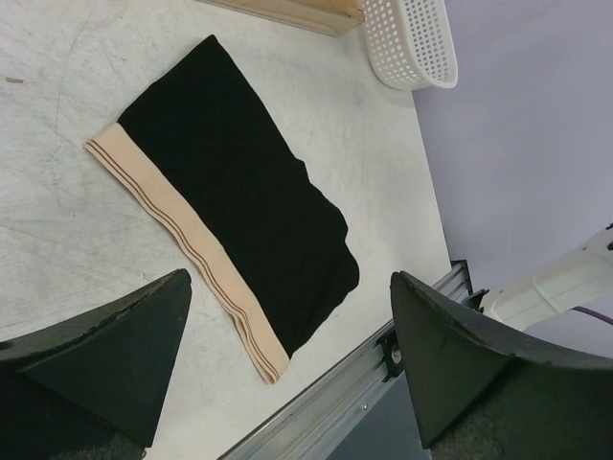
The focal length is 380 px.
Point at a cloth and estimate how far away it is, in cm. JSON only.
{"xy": [196, 148], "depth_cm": 37.0}
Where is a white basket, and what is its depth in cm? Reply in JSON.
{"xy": [407, 33], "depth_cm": 59.6}
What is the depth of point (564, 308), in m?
0.46
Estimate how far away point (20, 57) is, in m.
0.27
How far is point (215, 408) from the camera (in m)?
0.35
